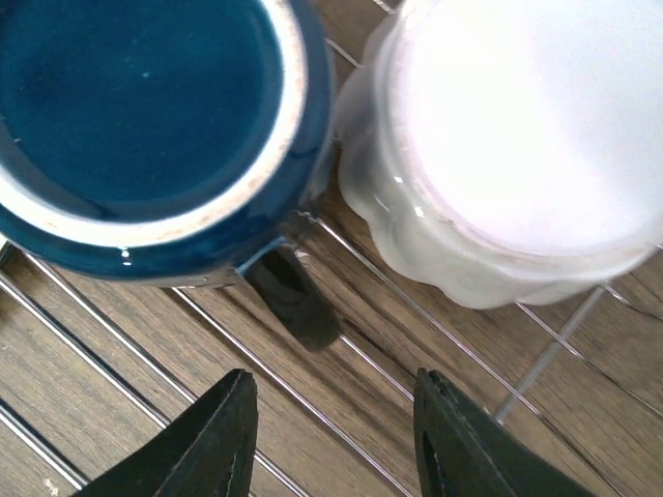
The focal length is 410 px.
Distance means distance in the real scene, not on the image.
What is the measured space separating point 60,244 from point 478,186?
11.1cm

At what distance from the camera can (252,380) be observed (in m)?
0.095

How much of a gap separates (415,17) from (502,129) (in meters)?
0.046

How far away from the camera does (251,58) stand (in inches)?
3.27

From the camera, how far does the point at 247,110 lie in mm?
82

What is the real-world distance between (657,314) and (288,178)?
21.6 centimetres

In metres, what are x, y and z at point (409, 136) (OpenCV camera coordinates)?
(0.025, -0.035, 0.125)

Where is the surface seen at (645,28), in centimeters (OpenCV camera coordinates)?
(10.4, -7.3, 13.2)

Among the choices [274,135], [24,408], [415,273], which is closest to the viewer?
[274,135]

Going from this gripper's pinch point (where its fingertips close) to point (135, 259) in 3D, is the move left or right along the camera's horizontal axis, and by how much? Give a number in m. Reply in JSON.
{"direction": "left", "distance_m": 0.040}

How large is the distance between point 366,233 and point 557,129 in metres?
0.092

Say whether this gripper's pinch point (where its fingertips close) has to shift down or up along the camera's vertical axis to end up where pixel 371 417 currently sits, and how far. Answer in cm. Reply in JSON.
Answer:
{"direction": "down", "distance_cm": 4.6}

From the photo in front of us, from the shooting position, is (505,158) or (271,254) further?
(505,158)

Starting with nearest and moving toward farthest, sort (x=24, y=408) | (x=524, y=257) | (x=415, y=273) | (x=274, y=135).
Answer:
1. (x=274, y=135)
2. (x=524, y=257)
3. (x=415, y=273)
4. (x=24, y=408)

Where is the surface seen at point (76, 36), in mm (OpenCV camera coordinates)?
(-51, -43, 80)

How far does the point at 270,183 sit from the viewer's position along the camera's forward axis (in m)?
0.082

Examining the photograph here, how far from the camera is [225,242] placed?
8.2cm

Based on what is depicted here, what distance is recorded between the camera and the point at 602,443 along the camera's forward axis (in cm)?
19.7

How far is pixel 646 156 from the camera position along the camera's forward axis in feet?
0.426

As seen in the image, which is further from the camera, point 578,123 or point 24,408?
point 24,408

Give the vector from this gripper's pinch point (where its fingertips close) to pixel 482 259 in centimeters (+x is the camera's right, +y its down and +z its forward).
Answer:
(4.7, -3.1, 3.3)

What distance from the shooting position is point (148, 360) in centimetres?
18.6

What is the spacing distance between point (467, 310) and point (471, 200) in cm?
8.7

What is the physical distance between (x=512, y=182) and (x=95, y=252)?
11.6 centimetres

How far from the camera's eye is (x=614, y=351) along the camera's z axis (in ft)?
0.654

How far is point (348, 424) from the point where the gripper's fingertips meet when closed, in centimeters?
10.7
